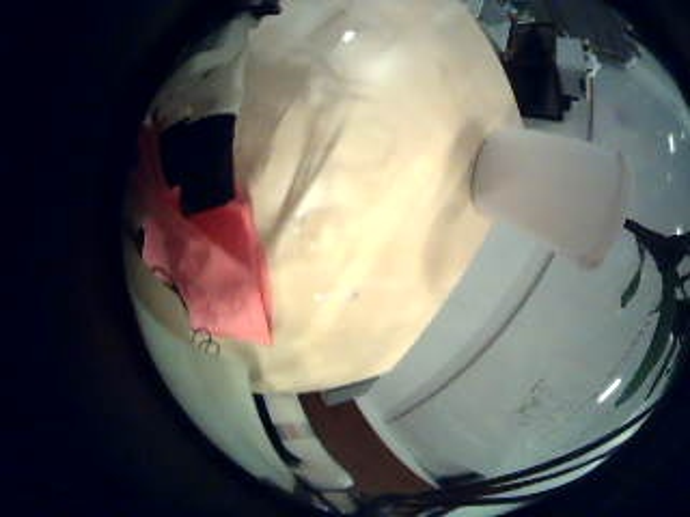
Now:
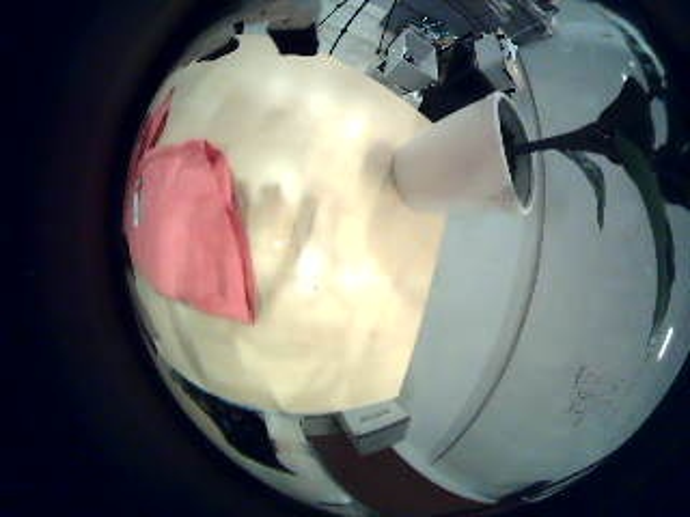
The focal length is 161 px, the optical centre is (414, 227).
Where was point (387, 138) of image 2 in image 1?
[481, 119]
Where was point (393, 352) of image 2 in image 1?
[406, 337]
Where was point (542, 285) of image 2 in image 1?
[537, 296]
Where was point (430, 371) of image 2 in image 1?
hidden
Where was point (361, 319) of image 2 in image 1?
[392, 315]
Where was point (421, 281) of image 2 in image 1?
[453, 279]
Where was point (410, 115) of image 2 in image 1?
[506, 95]
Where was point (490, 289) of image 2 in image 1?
[490, 282]
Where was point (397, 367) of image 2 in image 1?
[403, 348]
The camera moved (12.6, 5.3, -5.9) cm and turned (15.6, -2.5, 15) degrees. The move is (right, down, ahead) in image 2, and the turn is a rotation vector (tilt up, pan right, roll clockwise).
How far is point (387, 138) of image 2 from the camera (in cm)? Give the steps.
Match in image 1: (481, 119)
Lens distortion: too large to triangulate
Estimated depth: about 29.5 cm
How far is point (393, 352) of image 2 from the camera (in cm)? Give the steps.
Match in image 1: (406, 337)
Lens distortion: too large to triangulate
Estimated depth: about 32.6 cm
